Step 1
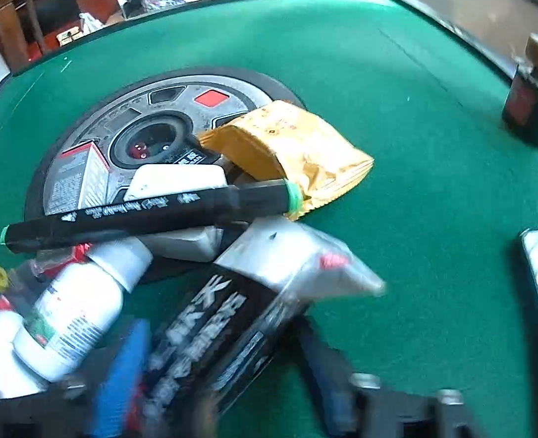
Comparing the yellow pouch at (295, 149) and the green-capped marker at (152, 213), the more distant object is the yellow pouch.
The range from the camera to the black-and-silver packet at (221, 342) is 0.095 m.
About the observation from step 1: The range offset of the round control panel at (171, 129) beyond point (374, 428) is 0.161 m.
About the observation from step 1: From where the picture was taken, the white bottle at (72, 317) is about 0.103 m away.
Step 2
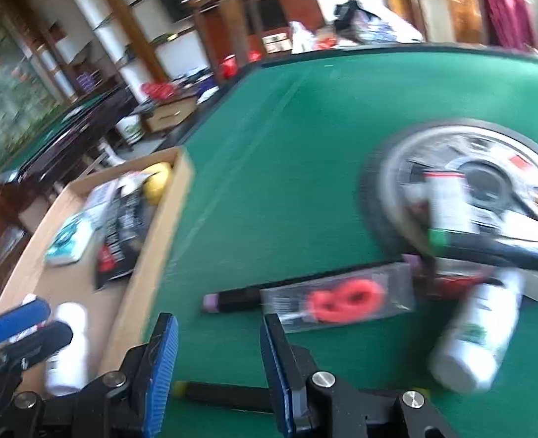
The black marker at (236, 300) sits 0.207 m from the camera.
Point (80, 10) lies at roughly 2.134 m from the camera.
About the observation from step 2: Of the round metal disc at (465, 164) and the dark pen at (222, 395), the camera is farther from the round metal disc.
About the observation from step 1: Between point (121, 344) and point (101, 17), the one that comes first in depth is point (121, 344).
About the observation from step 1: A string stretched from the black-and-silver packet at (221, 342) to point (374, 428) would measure 0.057 m.
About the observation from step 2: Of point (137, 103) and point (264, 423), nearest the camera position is point (264, 423).
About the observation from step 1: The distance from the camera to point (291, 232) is 0.121 m.
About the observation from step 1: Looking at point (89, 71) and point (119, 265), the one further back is point (89, 71).
